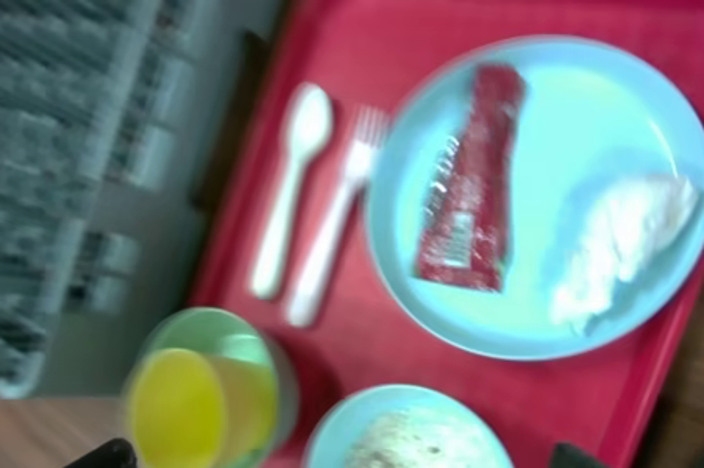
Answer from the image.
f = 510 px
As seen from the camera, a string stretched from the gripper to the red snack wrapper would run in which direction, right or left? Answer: right
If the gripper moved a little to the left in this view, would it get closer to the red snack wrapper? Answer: no
